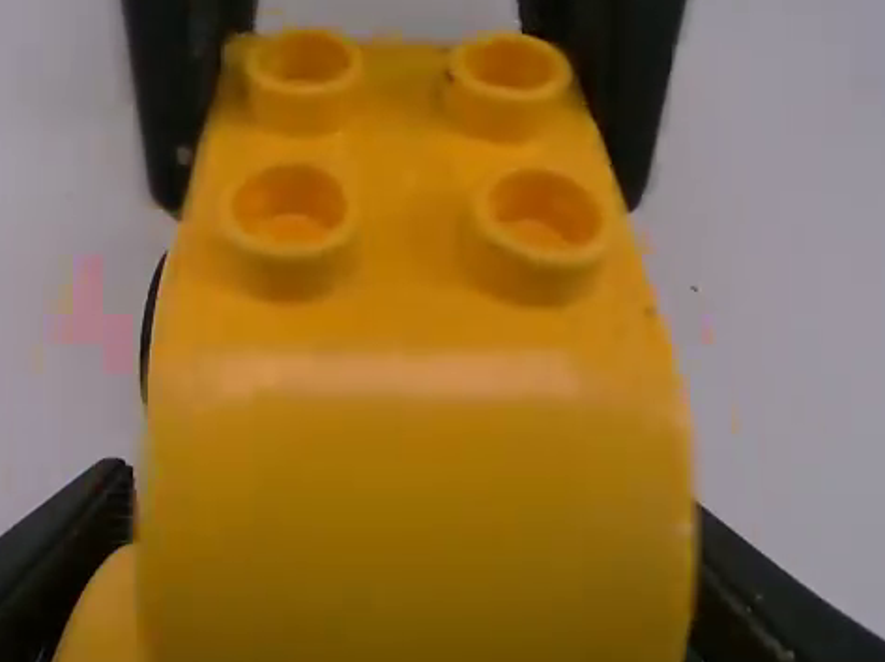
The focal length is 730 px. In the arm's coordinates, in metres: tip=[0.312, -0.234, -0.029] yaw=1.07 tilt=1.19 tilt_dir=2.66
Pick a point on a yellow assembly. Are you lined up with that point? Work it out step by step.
Yellow assembly: at (414, 462)
Going straight down, the gripper lands at: (362, 496)
Error right in the picture ≈ 0.006 m
Error up in the picture ≈ -0.019 m (as if seen from straight overhead; perspective puts the point's pixel above the landing spot)
Picture right, in the arm's axes = (cos(yaw), sin(yaw)) = (cos(1.07), sin(1.07)) = (0.480, 0.877)
Picture up, in the arm's axes = (-sin(yaw), cos(yaw)) = (-0.877, 0.480)
Move = error right × picture right + error up × picture up = 0.006 × (0.480, 0.877) + (-0.019) × (-0.877, 0.480) = (0.020, -0.004) m
Goal = tip + move = (0.312, -0.234) + (0.020, -0.004) = (0.332, -0.238) m
Length of the move = √(0.020² + (-0.004)²) = 0.02040 m
Lined up (within 0.02 m)? 0.02040 ≥ 0.02, so no
